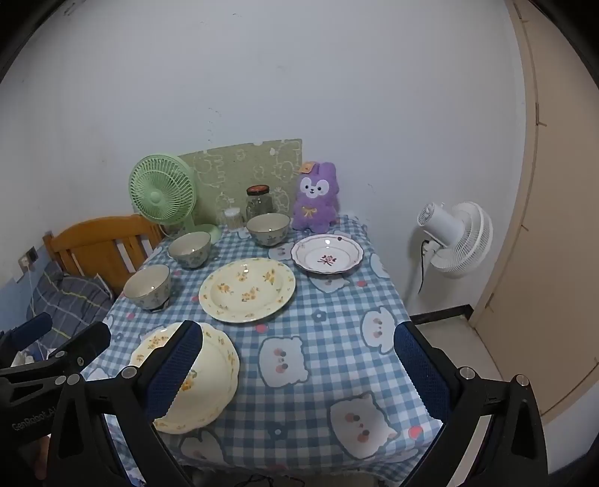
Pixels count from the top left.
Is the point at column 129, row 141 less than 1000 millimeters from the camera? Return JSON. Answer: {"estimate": true}
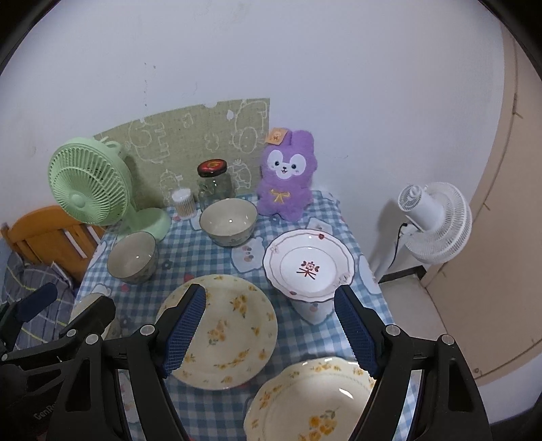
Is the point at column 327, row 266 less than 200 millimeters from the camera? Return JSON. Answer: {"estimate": false}
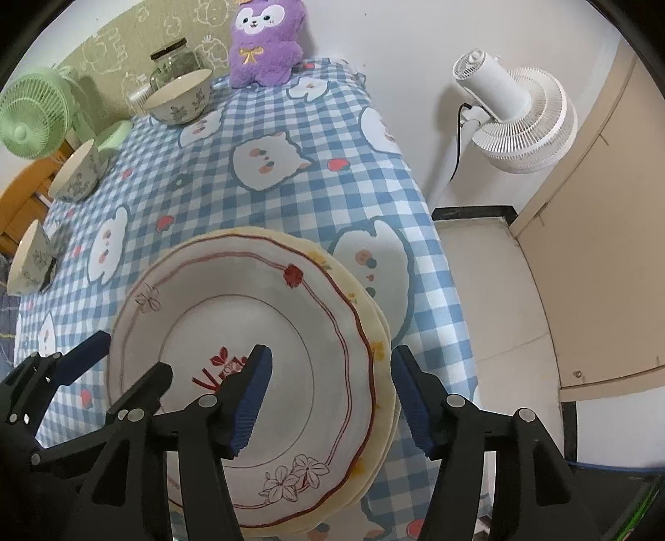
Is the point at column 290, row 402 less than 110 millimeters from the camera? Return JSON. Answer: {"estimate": false}
